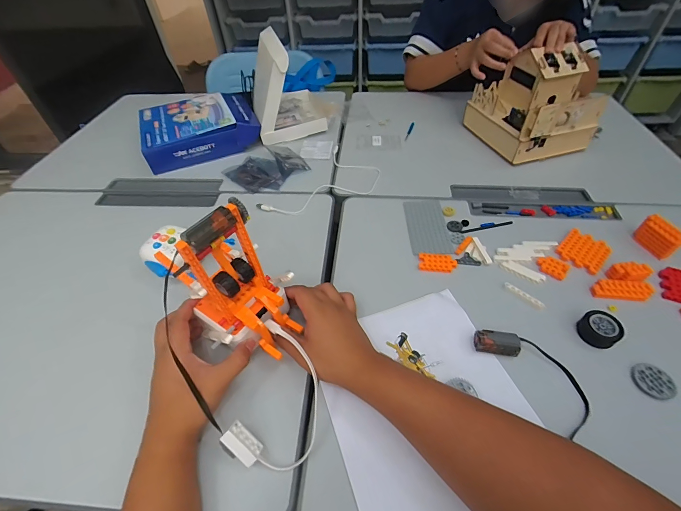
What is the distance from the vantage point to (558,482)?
250 millimetres

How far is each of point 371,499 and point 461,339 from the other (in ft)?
0.666

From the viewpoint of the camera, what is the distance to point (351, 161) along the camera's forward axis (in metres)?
0.707

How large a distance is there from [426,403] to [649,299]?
0.364 metres

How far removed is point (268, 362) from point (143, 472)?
0.515 ft

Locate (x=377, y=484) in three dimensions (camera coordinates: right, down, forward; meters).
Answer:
(0.036, 0.225, 0.324)

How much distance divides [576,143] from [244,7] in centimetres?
158.6

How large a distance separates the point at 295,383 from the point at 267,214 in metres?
0.304

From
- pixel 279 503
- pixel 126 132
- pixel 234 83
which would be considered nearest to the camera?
pixel 279 503

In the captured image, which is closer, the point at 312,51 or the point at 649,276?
the point at 649,276

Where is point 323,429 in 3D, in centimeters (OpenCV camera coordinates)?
(-1.9, 18.9, 35.9)

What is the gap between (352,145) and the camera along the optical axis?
0.749 meters

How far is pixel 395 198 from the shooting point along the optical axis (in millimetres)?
606

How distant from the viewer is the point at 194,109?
77.6cm

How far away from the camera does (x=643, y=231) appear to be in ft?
1.650

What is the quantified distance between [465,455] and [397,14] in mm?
1840

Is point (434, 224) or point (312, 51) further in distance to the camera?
point (312, 51)

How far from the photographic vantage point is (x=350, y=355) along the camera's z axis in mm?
354

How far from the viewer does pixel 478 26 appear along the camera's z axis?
826mm

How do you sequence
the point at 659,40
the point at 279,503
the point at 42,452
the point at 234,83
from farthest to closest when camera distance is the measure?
the point at 659,40
the point at 234,83
the point at 42,452
the point at 279,503

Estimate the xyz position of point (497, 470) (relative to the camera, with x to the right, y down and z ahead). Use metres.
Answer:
(0.130, 0.178, 0.272)

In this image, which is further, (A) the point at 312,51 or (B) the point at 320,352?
(A) the point at 312,51

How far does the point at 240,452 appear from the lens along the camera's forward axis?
0.324m
